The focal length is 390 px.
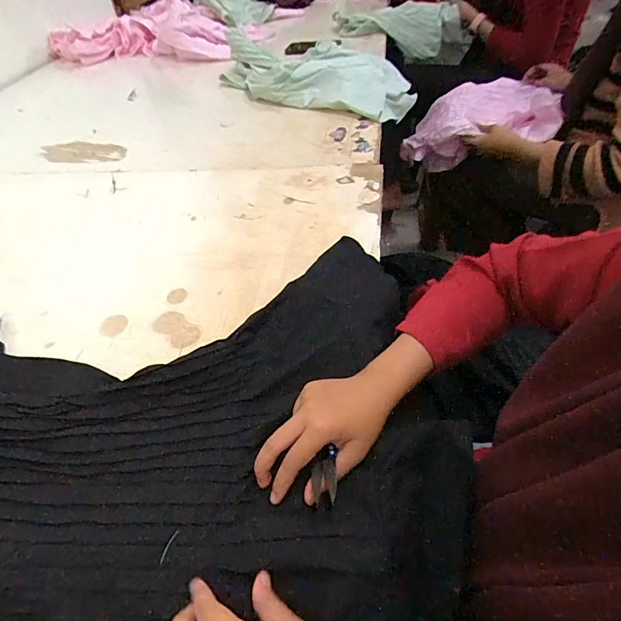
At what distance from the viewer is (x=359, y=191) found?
642mm

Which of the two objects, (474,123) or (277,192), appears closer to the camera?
(277,192)

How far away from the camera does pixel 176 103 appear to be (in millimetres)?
943

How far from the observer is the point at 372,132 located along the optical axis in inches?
30.94

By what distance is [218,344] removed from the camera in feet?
1.422

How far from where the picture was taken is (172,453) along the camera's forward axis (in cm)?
35.6

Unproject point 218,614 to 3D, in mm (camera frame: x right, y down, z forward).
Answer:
(-58, 190, 248)

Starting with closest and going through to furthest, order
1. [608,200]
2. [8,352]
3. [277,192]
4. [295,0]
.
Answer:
[8,352]
[277,192]
[608,200]
[295,0]

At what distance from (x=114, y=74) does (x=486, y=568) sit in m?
1.476

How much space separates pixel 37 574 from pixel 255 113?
2.957 feet

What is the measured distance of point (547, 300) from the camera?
33.4cm

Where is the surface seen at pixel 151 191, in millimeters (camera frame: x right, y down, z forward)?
(-281, -211, 697)

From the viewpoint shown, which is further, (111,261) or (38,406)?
(111,261)

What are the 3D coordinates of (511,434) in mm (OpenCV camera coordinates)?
(165, 102, 325)

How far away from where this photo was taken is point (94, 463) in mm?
348

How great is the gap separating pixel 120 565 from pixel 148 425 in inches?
4.65

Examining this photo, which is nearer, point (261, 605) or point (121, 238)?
point (261, 605)

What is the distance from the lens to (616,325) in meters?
0.292

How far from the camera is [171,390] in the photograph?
0.407 meters

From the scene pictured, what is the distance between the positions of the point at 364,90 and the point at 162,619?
3.078 ft

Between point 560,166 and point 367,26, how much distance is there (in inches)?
28.54

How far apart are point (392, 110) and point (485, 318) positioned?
0.671 metres

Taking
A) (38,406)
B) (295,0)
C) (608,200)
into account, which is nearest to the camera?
(38,406)
